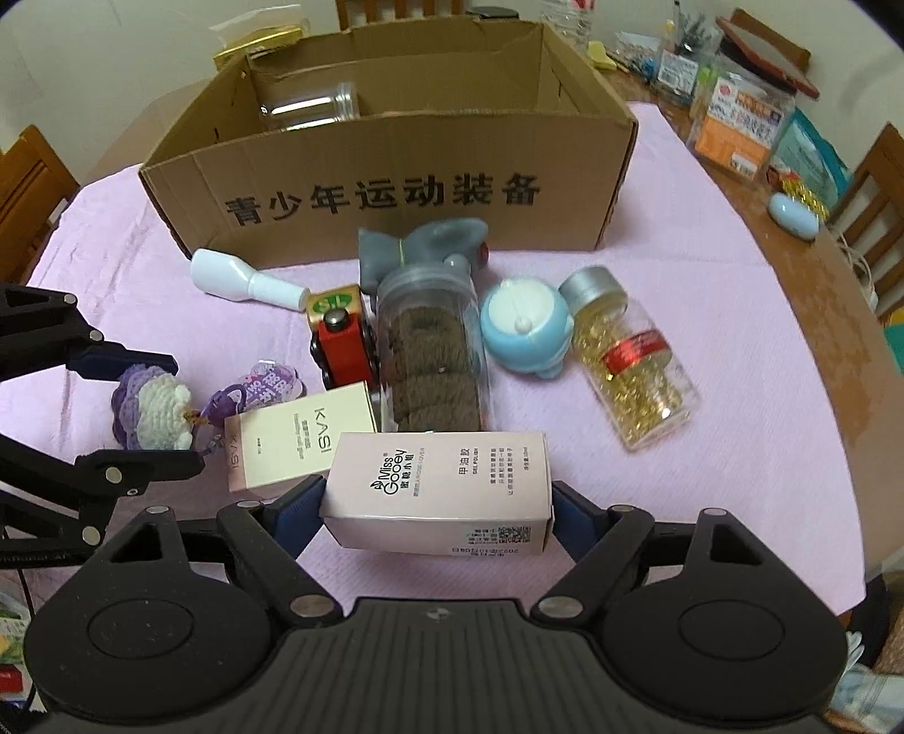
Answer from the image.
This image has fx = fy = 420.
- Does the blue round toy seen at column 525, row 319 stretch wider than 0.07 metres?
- No.
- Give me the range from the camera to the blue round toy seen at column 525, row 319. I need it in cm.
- The range from the camera to the blue round toy seen at column 525, row 319 is 19 centimetres.
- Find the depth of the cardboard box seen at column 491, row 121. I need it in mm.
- The cardboard box seen at column 491, row 121 has a depth from the camera of 180 millimetres.
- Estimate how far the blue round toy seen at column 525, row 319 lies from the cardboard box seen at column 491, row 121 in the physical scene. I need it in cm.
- Taking depth into account, the cardboard box seen at column 491, row 121 and the blue round toy seen at column 525, row 319 are 10 centimetres apart.
